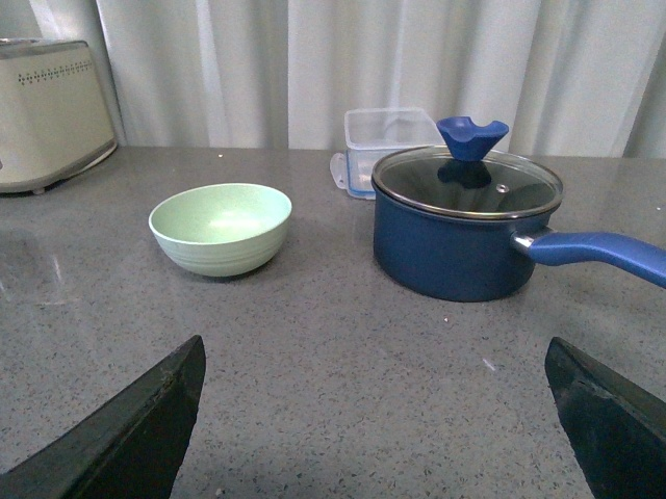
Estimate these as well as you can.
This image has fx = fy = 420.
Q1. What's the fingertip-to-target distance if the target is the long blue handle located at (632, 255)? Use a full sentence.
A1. From the fingertips, the distance to the long blue handle located at (632, 255) comes to 9.4 inches.

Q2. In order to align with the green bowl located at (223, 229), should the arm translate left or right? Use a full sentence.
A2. To grasp the green bowl, the jaws have to slide left.

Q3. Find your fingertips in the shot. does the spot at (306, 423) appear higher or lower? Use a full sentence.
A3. In the shot, the spot at (306, 423) appears lower than the fingertips.

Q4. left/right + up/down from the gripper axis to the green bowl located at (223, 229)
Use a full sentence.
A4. The sideways and vertical offset from the gripper's axis to the green bowl located at (223, 229) is 5.2 inches left and 5.3 inches down.

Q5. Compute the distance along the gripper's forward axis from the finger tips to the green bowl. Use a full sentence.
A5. Measured along the approach axis, the fingertips are short of the green bowl by 13.2 inches.

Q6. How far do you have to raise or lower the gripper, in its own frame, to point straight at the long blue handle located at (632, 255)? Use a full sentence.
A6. The gripper's vertical error to the long blue handle located at (632, 255), expressed in its own frame, is 2.3 inches down.

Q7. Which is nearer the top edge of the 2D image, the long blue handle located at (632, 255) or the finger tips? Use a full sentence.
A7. The long blue handle located at (632, 255) is closer to the top edge than the finger tips.

